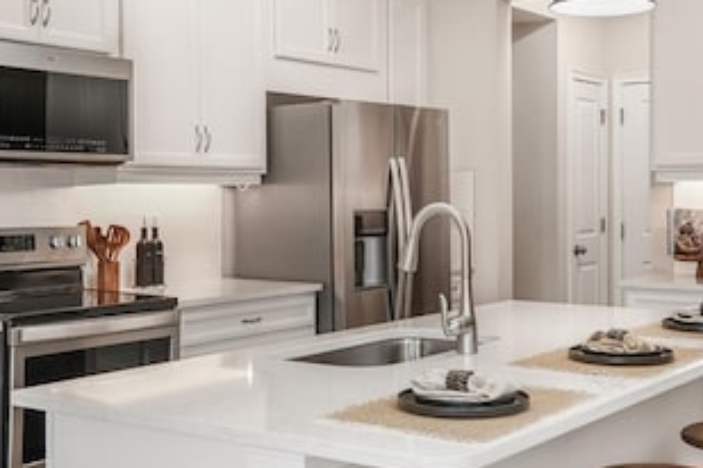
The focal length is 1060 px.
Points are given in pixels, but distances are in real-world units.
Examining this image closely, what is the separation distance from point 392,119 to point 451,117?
3.20ft

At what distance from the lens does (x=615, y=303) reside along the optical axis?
6.99 m

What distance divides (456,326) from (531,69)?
434 cm

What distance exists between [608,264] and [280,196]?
323 cm

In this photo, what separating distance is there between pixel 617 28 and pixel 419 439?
610cm

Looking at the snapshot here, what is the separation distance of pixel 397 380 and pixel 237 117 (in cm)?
258

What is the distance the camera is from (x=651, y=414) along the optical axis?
3225mm

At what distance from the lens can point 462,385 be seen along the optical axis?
2.07 meters

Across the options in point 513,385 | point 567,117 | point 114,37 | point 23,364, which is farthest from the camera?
point 567,117

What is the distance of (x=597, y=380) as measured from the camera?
2362 millimetres

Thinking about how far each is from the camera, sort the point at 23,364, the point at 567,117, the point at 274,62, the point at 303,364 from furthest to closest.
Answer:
the point at 567,117, the point at 274,62, the point at 23,364, the point at 303,364

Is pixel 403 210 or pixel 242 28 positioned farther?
pixel 242 28

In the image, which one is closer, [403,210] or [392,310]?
[403,210]

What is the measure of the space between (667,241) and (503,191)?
1.03 metres

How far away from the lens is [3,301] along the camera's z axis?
4015 mm

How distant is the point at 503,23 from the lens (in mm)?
5832

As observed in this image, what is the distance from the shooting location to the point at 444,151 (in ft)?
18.0

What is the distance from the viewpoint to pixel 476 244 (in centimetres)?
592

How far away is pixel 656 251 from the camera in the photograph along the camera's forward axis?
529 cm

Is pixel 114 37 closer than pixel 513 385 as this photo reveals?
No

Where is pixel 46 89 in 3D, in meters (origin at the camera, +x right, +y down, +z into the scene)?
(-1.10, -0.52, 3.88)

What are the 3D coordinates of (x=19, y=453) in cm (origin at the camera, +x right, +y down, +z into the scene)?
(-110, 73, 359)

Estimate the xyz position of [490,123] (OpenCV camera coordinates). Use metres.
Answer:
(0.77, -0.61, 5.78)
